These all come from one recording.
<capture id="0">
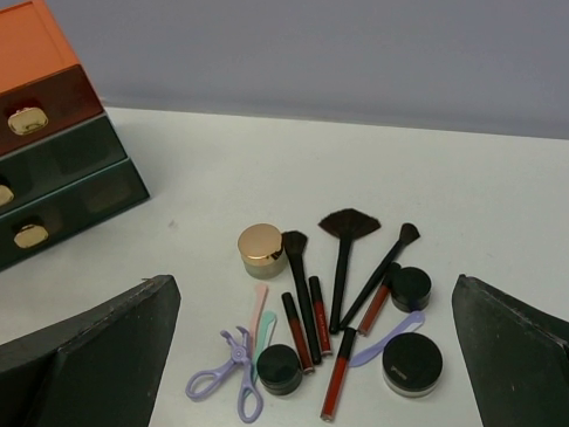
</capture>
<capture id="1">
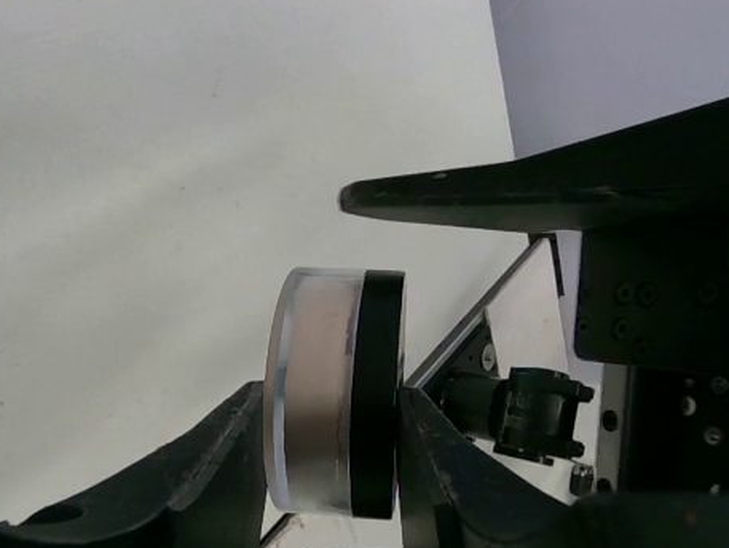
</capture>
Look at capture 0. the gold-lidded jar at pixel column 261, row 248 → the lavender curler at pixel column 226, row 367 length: 14.5 centimetres
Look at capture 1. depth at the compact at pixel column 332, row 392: 12.6 centimetres
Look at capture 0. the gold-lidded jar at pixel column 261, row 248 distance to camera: 56.7 centimetres
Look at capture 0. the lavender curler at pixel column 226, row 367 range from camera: 50.5 centimetres
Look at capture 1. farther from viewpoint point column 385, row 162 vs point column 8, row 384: Point column 385, row 162
